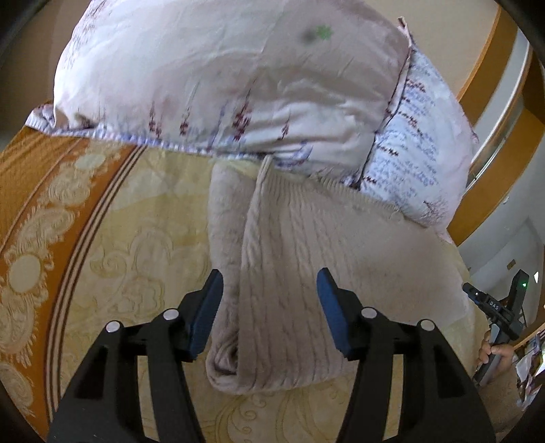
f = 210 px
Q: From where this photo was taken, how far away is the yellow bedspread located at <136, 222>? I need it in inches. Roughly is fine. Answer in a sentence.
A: The estimated depth of the yellow bedspread located at <136, 222> from the camera is 6 inches.
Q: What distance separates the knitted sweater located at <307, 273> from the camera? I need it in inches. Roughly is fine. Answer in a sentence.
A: Seen from the camera, the knitted sweater located at <307, 273> lies at a depth of 7 inches.
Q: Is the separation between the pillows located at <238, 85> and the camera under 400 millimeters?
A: yep
